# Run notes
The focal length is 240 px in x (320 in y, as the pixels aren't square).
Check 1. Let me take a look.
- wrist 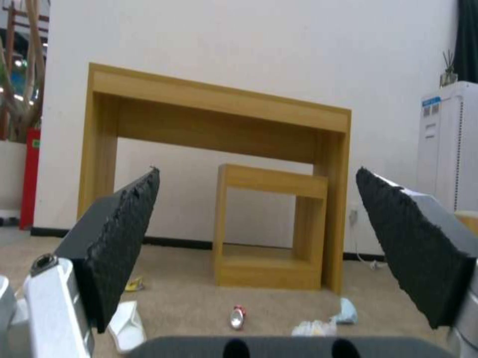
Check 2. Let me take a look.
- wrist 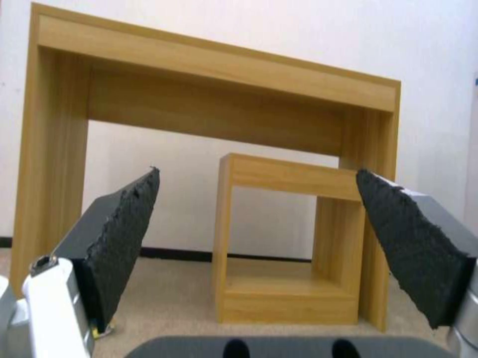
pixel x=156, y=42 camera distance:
0.83 metres
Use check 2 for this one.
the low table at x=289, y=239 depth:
1.55 metres
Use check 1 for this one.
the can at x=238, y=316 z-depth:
0.88 metres
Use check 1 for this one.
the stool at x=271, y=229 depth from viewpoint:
1.89 metres
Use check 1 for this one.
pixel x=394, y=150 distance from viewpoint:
2.08 metres
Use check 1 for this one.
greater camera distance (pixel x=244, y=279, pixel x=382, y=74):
pixel x=382, y=74
